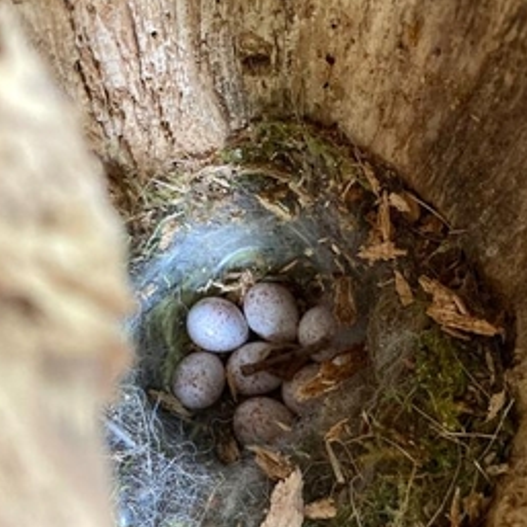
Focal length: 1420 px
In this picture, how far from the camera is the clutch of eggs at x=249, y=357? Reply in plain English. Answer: Depth: 41.5 cm.
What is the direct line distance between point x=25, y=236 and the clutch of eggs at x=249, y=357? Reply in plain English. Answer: It comes to 20.7 cm.
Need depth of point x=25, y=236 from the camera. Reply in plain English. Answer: Approximately 21.2 cm.
